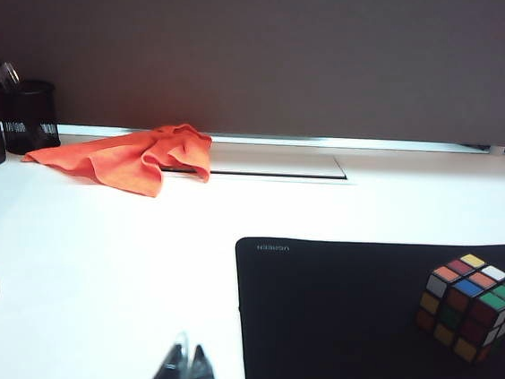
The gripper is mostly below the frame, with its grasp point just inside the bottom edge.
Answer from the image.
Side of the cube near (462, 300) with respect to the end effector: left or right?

Right

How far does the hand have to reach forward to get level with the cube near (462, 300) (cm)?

17.7 centimetres

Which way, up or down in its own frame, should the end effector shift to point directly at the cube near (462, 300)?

Down

